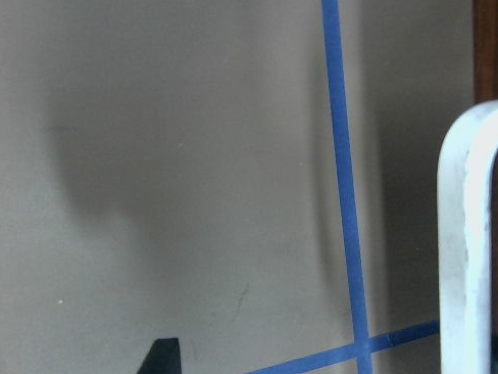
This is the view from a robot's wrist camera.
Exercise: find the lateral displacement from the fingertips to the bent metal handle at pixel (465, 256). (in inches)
Probably 1.5in right.
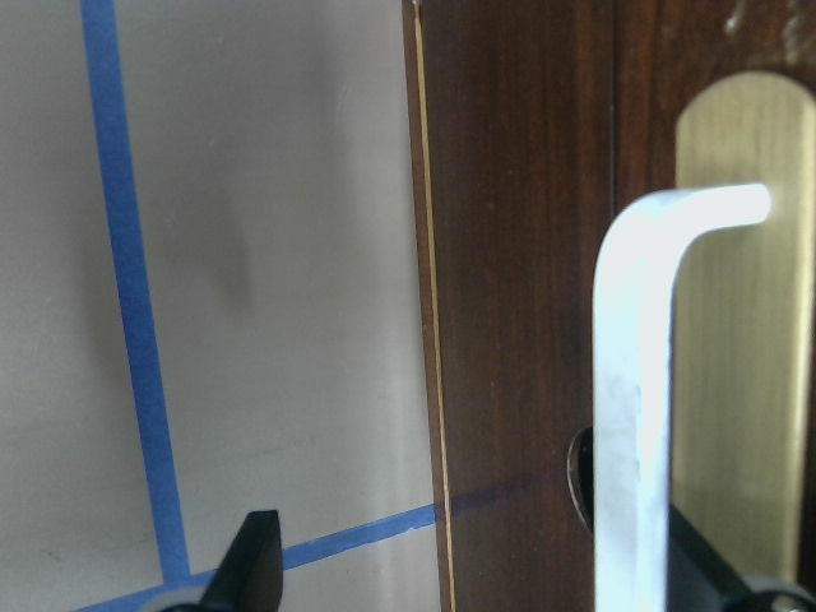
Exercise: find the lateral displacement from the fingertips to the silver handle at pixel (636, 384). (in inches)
Probably 1.1in right.
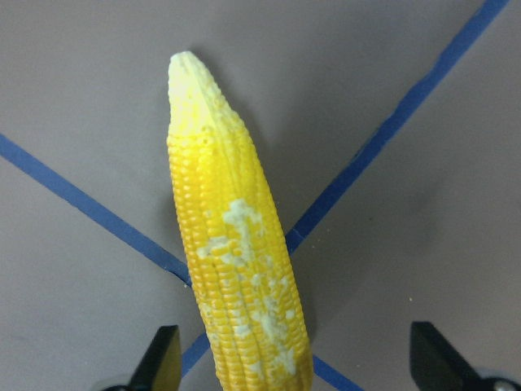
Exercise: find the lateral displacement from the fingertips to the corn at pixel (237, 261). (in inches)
Probably 0.9in left.
